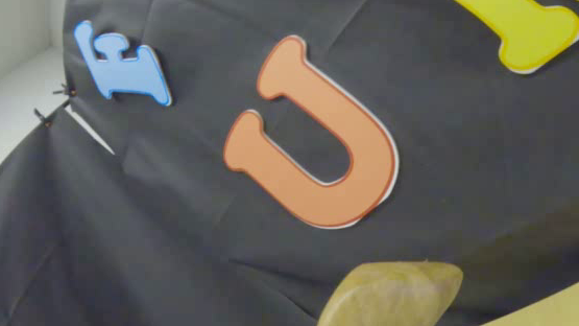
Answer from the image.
- So which is further, pixel (461, 72) or pixel (282, 122)?
- Pixel (282, 122).
- So which is further, pixel (333, 242) or pixel (217, 33)?
- Pixel (333, 242).
- So which is further, pixel (87, 111) or pixel (539, 313)?
- Pixel (87, 111).
